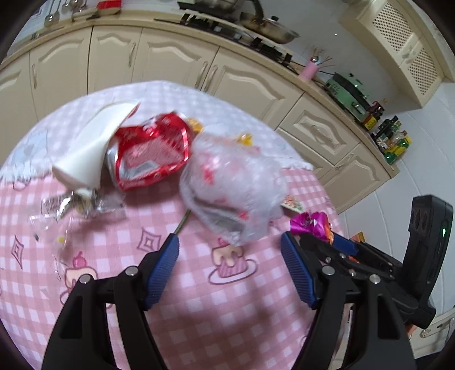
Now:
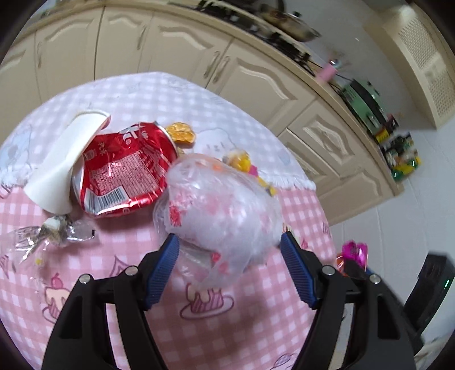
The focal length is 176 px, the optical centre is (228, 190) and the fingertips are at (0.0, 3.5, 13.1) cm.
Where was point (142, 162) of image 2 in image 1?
[165, 142]
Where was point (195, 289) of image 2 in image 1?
[221, 253]
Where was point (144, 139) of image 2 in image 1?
[165, 124]
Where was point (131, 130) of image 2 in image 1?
[150, 121]
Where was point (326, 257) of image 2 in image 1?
[333, 226]
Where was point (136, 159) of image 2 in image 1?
[159, 141]
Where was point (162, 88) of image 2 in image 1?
[166, 93]
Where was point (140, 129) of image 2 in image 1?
[160, 118]
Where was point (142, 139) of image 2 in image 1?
[163, 126]
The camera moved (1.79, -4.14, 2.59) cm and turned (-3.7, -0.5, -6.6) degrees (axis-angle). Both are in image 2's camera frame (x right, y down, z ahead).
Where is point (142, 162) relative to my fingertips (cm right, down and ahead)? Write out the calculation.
In image 1: (165, 142)
Lens distortion: small
With the camera's turn undone = (165, 142) rotated by (3.7, 0.5, 6.6) degrees = (172, 123)
Disparity in y = 123 - 162 = -39 px
Pixels from centre = 123 - 190 = -67 px
Depth = (focal length · move down - pixels from centre · move ahead) / disparity = (176 · (-4.14) - (-67) · 2.59) / (-39) = (-728.64 - (-173.53)) / (-39) = -555.11 / (-39) = 14.2 cm
Right of the camera ≈ -7.7 cm
Down from the camera ≈ -2.6 cm
Offset = (right, down, depth) - fingertips = (-7.7, -2.6, 14.2) - (0.0, 3.5, 13.1) = (-7.7, -6.1, 1.1) cm
Between the fingers? no
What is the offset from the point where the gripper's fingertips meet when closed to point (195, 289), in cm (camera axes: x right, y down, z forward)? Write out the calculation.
In image 1: (221, 253)
Lens distortion: too large to triangulate
Depth ≈ 14.2 cm
Right of the camera ≈ -3.1 cm
Down from the camera ≈ 9.2 cm
Offset = (right, down, depth) - fingertips = (-3.1, 9.2, 14.2) - (0.0, 3.5, 13.1) = (-3.1, 5.7, 1.1) cm
Between the fingers? no
